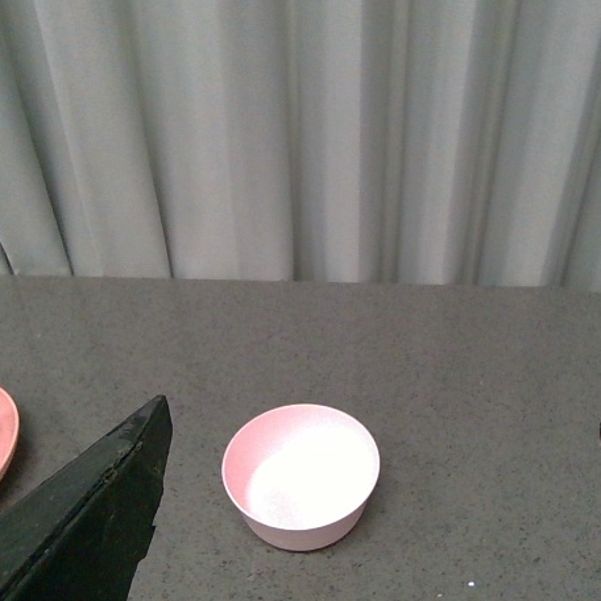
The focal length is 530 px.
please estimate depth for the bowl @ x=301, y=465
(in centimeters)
Around 45.4 cm
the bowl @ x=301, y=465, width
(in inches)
Around 4.7 in
